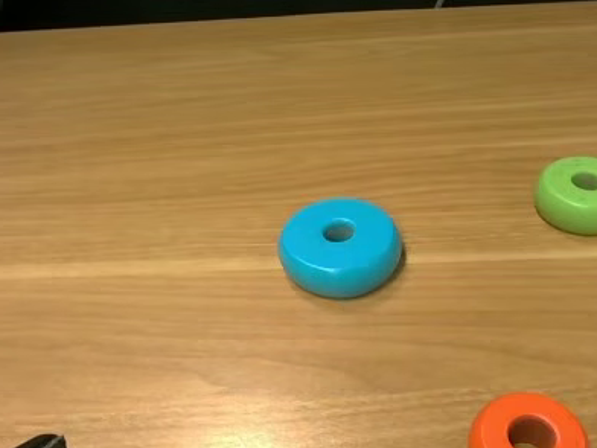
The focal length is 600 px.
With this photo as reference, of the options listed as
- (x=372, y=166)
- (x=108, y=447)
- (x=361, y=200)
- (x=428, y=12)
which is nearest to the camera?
(x=108, y=447)

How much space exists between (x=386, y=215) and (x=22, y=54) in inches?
17.18

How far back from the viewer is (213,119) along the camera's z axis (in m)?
0.45

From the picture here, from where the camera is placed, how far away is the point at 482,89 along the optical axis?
0.44 metres

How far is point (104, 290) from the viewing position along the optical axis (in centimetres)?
31.7

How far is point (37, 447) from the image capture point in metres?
0.08

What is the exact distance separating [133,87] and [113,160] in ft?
0.36

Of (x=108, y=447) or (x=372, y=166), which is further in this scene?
(x=372, y=166)

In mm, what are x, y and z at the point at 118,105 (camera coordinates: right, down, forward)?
(-138, -91, 480)

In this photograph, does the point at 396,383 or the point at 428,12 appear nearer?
the point at 396,383

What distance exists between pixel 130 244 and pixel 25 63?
312 mm

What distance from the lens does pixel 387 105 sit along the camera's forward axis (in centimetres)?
43.4

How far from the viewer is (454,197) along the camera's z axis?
13.51 inches

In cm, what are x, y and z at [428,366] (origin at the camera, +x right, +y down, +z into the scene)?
(5.7, 6.2, 25.2)

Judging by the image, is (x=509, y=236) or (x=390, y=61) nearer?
(x=509, y=236)

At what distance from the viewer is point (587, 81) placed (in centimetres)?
43.4

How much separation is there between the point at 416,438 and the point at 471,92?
0.29 meters

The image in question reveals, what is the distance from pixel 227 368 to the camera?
0.872ft

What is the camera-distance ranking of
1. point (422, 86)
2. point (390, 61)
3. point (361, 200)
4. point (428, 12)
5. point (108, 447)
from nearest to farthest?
point (108, 447)
point (361, 200)
point (422, 86)
point (390, 61)
point (428, 12)

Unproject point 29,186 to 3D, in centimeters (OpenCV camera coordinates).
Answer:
(-17.3, -2.4, 40.2)

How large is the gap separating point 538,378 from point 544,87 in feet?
0.88

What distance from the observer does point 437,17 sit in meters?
0.56

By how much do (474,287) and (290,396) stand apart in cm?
10.6
